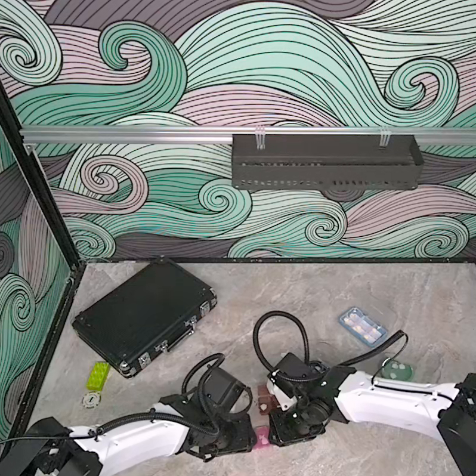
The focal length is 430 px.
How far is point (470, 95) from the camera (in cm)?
92.2
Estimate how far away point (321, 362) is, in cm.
100.6
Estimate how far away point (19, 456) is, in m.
0.458
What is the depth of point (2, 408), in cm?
94.5
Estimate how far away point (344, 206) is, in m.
1.151
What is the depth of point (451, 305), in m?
1.140
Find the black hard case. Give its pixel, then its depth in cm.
(132, 324), 104.8 cm
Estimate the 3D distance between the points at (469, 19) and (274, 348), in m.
0.777
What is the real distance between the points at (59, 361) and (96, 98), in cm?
60.0
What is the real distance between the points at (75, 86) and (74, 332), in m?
0.550
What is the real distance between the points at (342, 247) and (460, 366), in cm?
45.0
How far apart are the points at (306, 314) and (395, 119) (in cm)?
50.2
